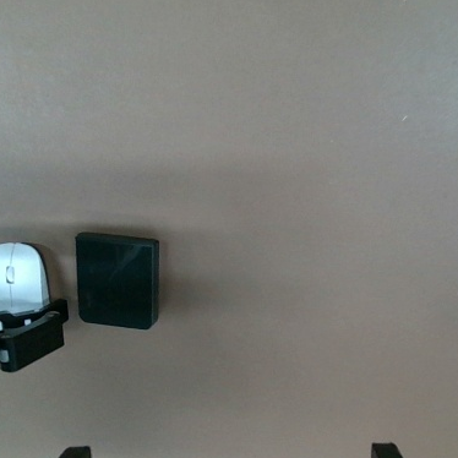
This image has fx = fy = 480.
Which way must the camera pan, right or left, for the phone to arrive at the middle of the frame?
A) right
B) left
B
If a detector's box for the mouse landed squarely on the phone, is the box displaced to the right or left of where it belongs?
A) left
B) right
B
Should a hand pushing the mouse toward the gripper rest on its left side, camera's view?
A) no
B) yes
B
